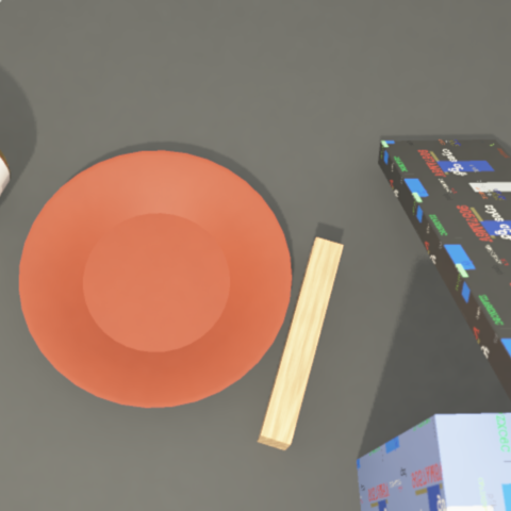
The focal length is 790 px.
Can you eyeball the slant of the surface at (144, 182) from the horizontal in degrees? 25
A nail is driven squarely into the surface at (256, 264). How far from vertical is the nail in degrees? 25
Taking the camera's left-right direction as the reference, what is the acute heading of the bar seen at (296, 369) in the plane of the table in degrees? 74
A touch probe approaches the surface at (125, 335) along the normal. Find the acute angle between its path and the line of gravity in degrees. 0
